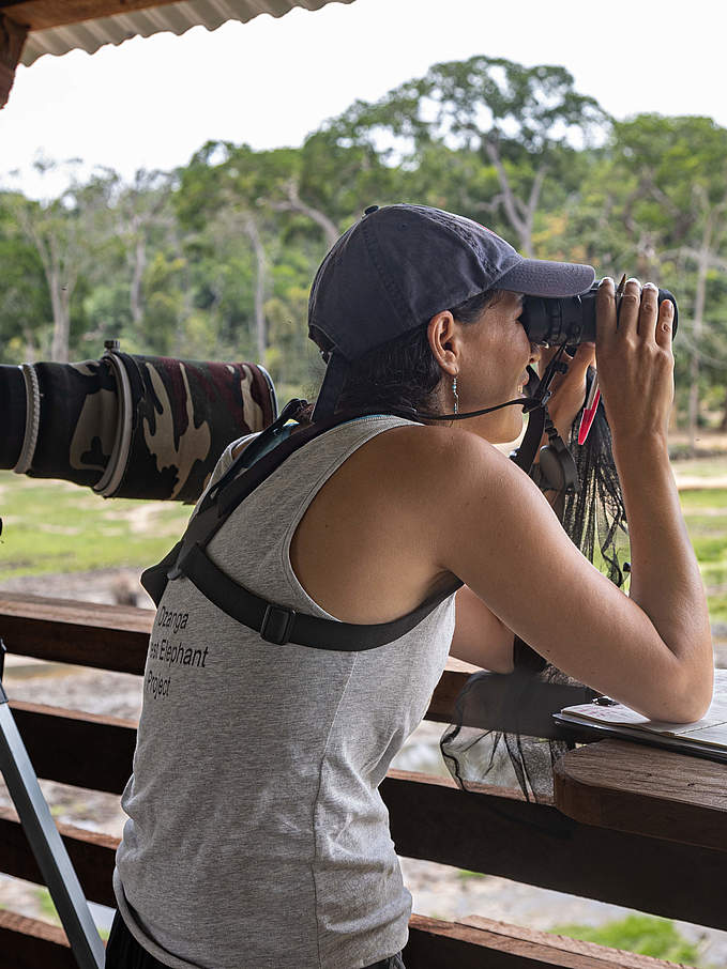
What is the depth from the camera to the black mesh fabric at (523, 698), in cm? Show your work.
Edges: (602, 404), (473, 785)
Actual size parallel to the image plane ≈ 38.9 cm
Size in pixels = √((602 − 473)² + (785 − 404)²) = 402 px
Focal length ≈ 1120 px
Depth = focal length × actual size ÷ size in pixels = 1120 × 38.9 ÷ 402 = 108.4 cm
